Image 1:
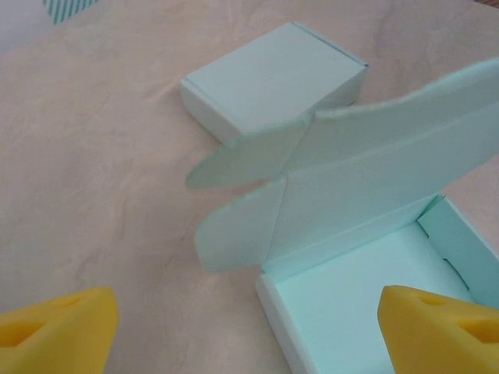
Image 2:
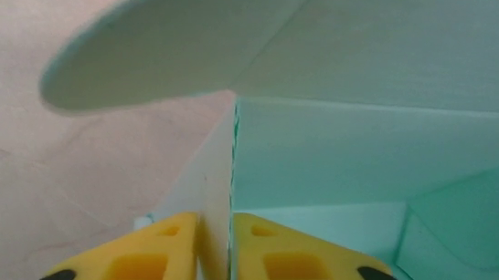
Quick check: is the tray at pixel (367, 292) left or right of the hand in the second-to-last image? right
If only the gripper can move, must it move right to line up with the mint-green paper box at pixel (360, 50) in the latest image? yes
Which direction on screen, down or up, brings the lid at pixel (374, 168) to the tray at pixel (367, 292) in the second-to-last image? down
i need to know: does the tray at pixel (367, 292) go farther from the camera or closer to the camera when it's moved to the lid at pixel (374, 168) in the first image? closer
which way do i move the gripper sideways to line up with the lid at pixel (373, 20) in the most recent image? right
